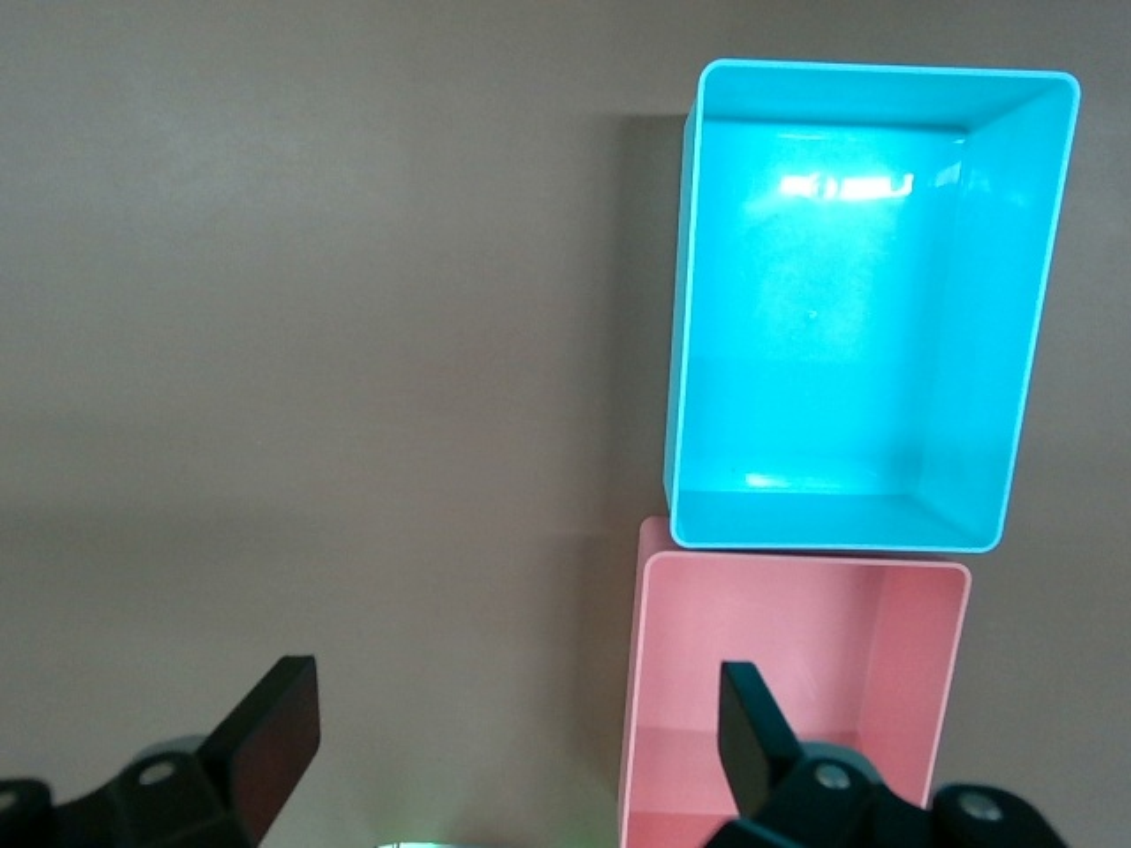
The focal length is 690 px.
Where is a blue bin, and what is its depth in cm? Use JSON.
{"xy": [870, 207], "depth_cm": 53.0}
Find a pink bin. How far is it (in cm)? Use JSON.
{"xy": [850, 640], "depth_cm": 61.0}
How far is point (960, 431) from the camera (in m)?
0.52
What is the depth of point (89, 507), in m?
0.57
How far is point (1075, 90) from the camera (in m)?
0.42
